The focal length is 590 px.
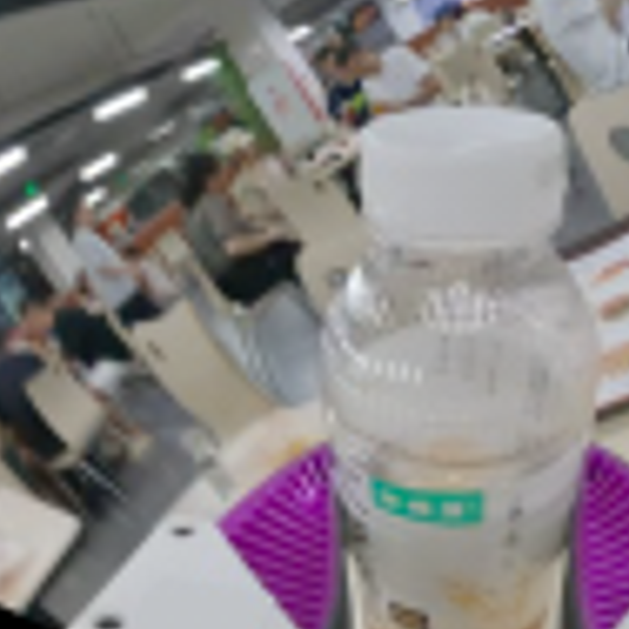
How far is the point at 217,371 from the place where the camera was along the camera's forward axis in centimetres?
150.2

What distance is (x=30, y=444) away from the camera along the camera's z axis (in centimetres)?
323.9

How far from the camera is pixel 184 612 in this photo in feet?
0.267

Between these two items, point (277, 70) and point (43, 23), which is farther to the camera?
point (277, 70)

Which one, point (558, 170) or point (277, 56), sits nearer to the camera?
point (558, 170)

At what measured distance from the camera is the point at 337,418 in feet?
0.339

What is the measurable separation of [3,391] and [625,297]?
135.20 inches

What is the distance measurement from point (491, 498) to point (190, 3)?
26.226 feet

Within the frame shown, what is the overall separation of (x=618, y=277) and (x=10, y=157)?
23.367ft

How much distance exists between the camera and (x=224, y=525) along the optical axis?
107 mm

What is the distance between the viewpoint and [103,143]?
298.62 inches

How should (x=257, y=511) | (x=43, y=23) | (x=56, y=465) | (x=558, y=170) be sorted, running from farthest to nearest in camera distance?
(x=43, y=23) → (x=56, y=465) → (x=257, y=511) → (x=558, y=170)

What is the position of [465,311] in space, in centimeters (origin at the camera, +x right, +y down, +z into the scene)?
(2.3, 0.0, 8.8)

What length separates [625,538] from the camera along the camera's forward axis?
0.089 metres

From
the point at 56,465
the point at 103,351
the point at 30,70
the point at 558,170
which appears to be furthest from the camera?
the point at 30,70

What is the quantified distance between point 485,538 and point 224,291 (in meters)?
3.094

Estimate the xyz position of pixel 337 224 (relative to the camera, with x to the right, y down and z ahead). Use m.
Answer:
(0.093, -0.373, 2.423)

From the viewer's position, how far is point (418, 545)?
10.4 cm

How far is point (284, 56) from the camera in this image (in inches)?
280.42

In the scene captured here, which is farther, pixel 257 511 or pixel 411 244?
pixel 257 511

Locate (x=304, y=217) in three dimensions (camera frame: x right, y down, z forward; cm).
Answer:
(-4.9, -41.1, 250.4)

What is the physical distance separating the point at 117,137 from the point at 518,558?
837.2 cm

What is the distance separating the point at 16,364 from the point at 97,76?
202.06 inches
